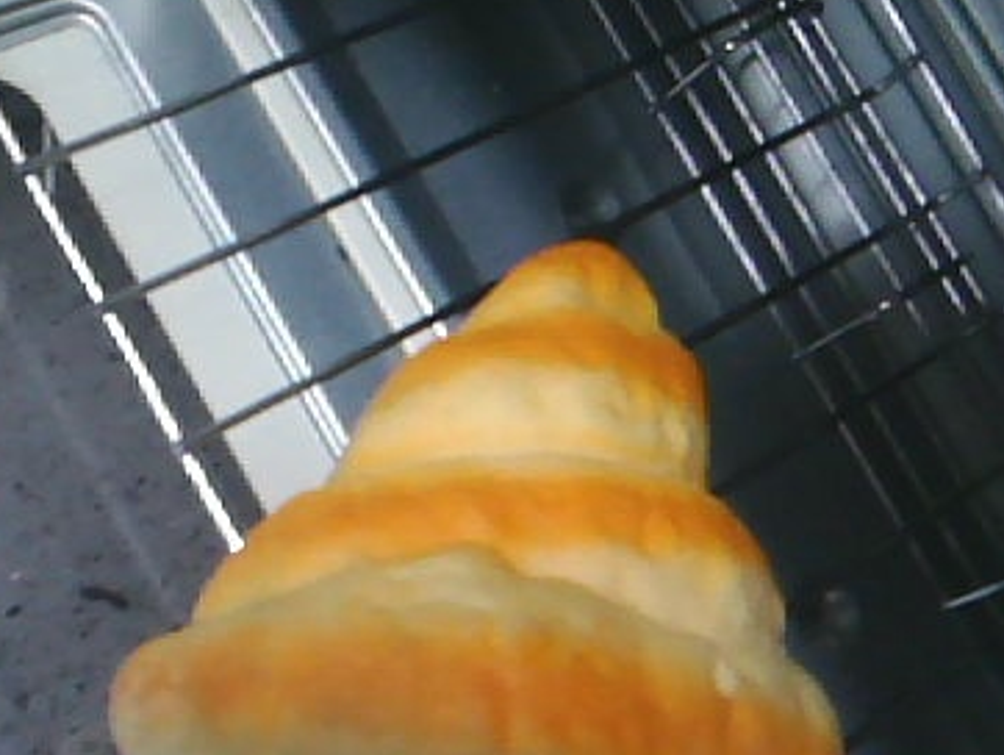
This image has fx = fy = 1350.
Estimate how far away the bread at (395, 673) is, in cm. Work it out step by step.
True span ≈ 6.7 cm
Endpoints: (112, 709), (781, 625)
Span in the image = √((781 - 112)² + (709 - 625)²) = 674 px
Distance from the camera = focal length · true span / span in the image = 1350 · 6.7 / 674 = 13.4 cm
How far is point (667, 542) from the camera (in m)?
0.134
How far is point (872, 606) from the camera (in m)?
0.280
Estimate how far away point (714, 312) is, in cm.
28.1
